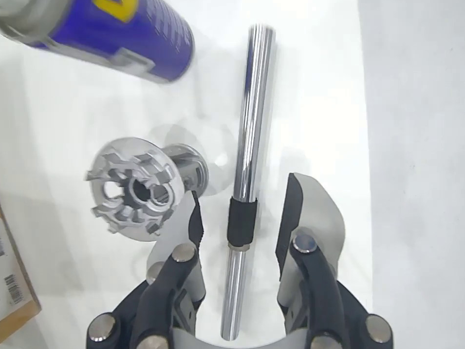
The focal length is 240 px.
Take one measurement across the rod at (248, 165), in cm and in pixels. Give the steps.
Real span ≈ 22.1 cm
Edges: (229, 341), (264, 25)
Apparent span = √((264 - 229)² + (341 - 25)²) = 318 px
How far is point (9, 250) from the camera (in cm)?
24.2
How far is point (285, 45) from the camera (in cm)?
14.7
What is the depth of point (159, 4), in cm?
11.7
